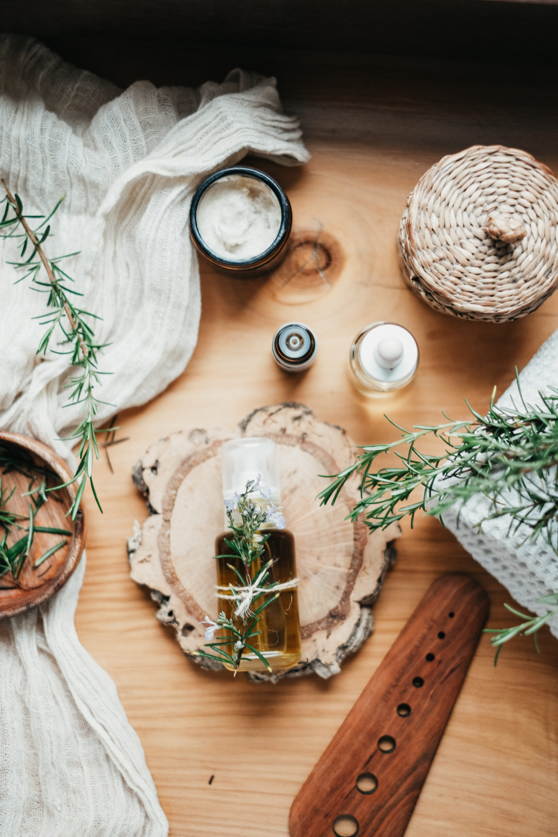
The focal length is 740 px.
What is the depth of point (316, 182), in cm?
43.6
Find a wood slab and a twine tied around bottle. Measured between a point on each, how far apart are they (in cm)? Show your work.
Wood slab: pixel (312, 525), depth ≈ 40.6 cm
Twine tied around bottle: pixel (252, 593), depth ≈ 35.2 cm
Offset in the image plane ≈ 3.9 cm
Depth offset = 40.6 - 35.2 = 5.4 cm
Total distance = sqrt(offset in the image plane^2 + depth offset^2) = sqrt(3.9^2 + 5.4^2) = 6.7 cm
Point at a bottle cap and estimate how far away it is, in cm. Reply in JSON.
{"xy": [250, 467], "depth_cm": 37.5}
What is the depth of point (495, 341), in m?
0.433
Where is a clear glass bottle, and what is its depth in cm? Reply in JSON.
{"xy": [275, 549], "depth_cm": 37.6}
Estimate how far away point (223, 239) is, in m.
0.402
